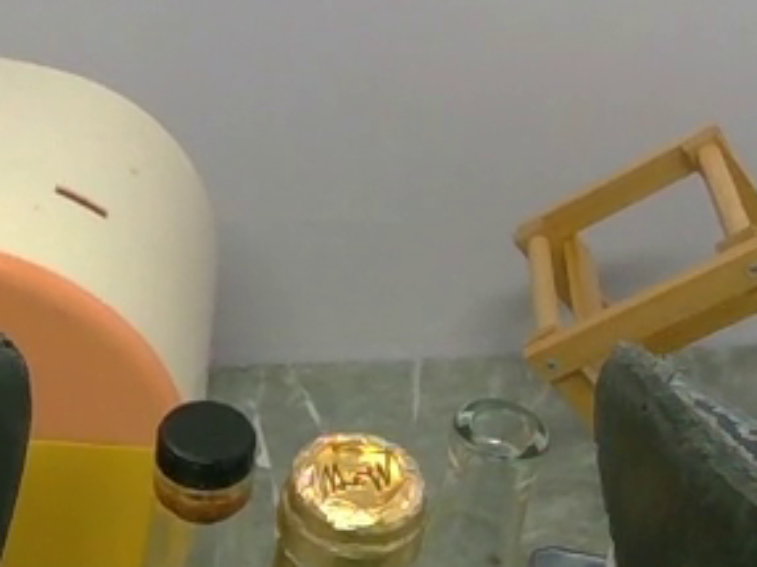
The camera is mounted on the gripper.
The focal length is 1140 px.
Prompt: Suppose a robot drags the black cap at (x=207, y=433) a little to the right. Relative to the image, is that away from the centre or toward the centre?
Response: toward the centre

Prompt: Is the black cap at (x=207, y=433) closer to the image's right edge than to its left edge?
Response: no

